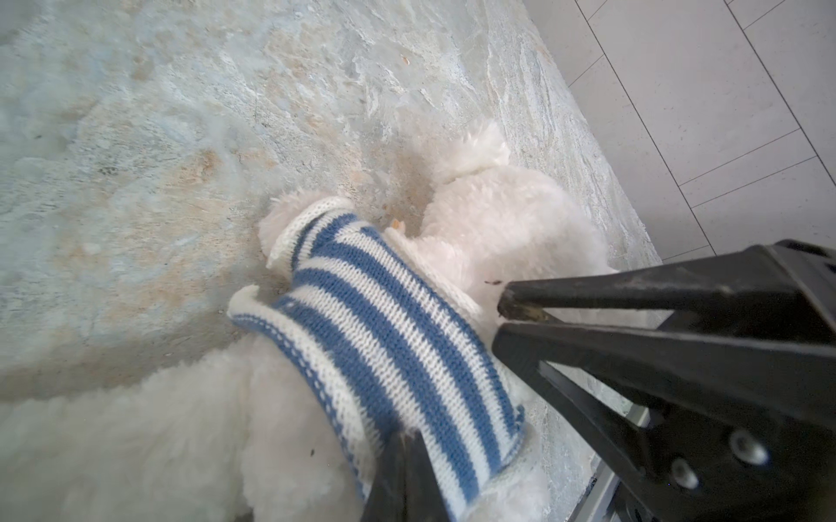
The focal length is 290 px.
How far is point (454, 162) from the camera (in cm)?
18.1
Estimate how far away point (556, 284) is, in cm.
10.7
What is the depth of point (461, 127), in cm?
30.8
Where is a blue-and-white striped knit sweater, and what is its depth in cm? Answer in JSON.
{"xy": [393, 361], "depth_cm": 9.9}
